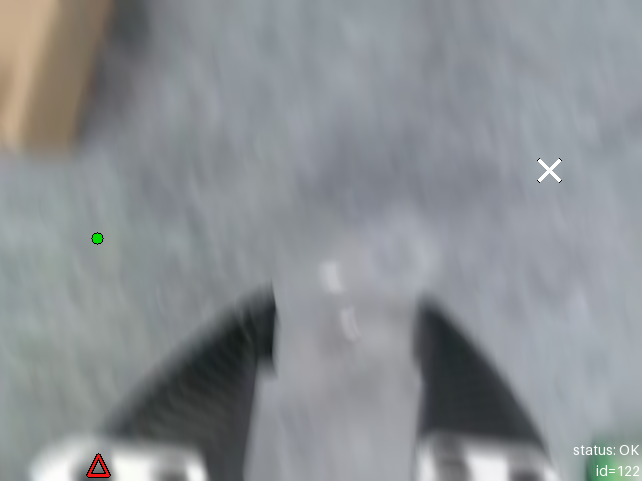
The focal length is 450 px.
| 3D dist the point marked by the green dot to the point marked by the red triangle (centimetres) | 13.8 |
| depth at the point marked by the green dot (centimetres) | 18.7 |
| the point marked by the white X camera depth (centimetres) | 24.0 |
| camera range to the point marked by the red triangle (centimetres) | 6.8 |
